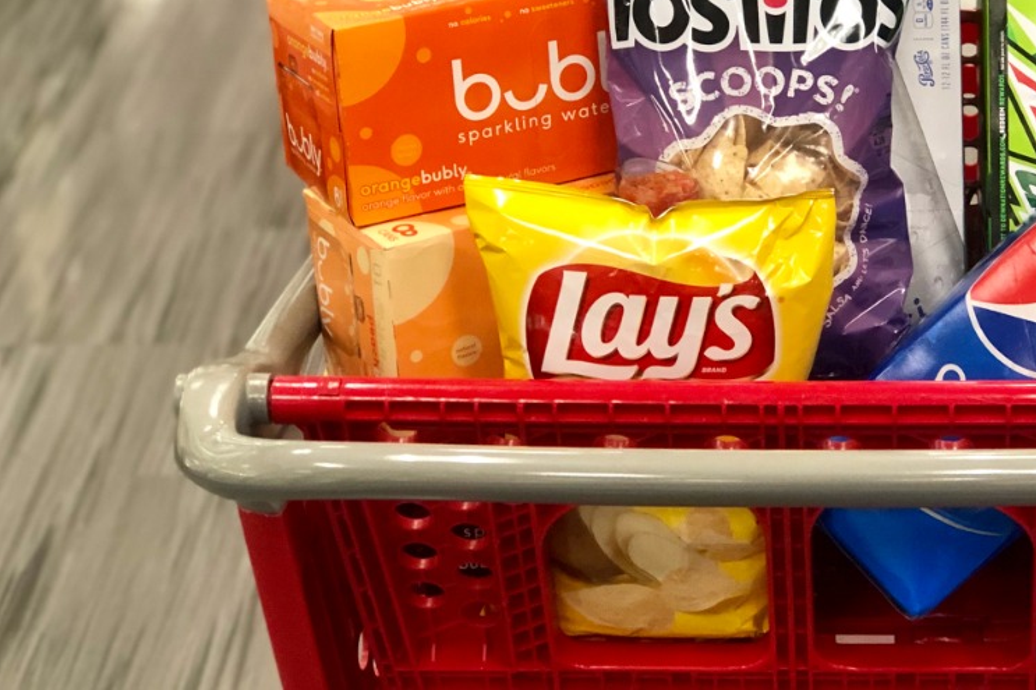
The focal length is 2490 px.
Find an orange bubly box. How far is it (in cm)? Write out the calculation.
Location: (442, 73)
Opposite edges: (282, 106), (600, 39)
Size in the image = sqrt((600 - 282)**2 + (106 - 39)**2) = 325 px
Actual size ~ 19.3 cm
Distance = focal length * actual size / size in the image = 2490 * 19.3 / 325 = 147.9 cm
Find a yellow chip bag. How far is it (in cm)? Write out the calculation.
Location: (653, 282)
Opposite edges: (485, 265), (830, 292)
Size in the image = sqrt((830 - 485)**2 + (292 - 265)**2) = 346 px
Actual size ~ 19.4 cm
Distance = focal length * actual size / size in the image = 2490 * 19.4 / 346 = 139.6 cm
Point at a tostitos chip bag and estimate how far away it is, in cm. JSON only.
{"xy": [768, 48], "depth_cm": 150.3}
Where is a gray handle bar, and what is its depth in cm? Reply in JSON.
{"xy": [787, 476], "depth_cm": 126.5}
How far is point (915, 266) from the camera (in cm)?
159.9
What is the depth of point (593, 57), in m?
1.525
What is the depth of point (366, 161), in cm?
145.1
